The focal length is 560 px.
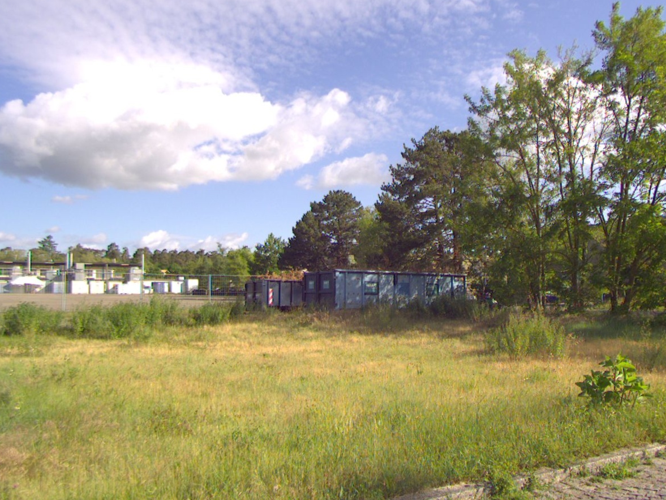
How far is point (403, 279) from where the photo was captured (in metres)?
21.9

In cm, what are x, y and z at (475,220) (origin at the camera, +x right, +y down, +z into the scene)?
(525, -104, 2034)

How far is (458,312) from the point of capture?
19.5m

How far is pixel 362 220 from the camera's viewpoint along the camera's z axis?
76250 mm

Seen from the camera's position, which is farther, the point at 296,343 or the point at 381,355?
the point at 296,343

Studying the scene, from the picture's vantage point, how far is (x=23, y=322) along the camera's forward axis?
1418 centimetres

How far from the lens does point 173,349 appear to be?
1179cm

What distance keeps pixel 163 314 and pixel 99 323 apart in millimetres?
1886

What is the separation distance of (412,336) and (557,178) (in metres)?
9.79

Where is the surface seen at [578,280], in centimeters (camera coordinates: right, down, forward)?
(885, 104, 1966)

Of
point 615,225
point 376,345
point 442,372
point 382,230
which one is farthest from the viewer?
point 382,230

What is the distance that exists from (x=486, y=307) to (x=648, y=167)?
22.2 ft

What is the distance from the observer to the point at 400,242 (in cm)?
5721

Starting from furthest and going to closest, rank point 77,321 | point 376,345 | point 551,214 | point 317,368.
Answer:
1. point 551,214
2. point 77,321
3. point 376,345
4. point 317,368

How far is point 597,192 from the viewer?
17456 millimetres

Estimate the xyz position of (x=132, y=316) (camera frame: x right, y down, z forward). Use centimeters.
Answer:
(-505, 163, 1426)

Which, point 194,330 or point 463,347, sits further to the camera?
point 194,330

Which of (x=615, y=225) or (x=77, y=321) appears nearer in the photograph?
(x=77, y=321)

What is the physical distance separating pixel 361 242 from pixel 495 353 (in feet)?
214

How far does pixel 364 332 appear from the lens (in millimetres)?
15142

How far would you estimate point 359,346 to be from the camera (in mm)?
12132

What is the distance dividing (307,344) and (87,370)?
5.13 meters

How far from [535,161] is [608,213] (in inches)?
163
